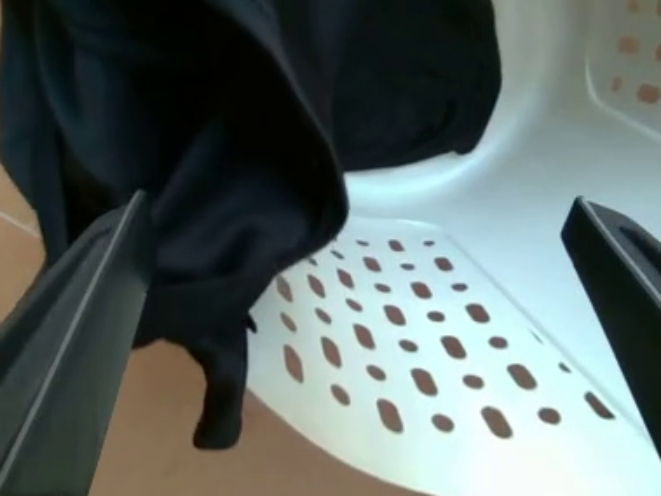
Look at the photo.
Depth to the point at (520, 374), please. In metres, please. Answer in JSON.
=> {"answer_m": 0.369}
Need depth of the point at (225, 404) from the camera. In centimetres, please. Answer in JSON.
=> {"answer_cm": 23.3}
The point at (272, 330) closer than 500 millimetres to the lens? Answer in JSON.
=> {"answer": true}
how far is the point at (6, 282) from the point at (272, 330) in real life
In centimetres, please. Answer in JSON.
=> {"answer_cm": 36.6}
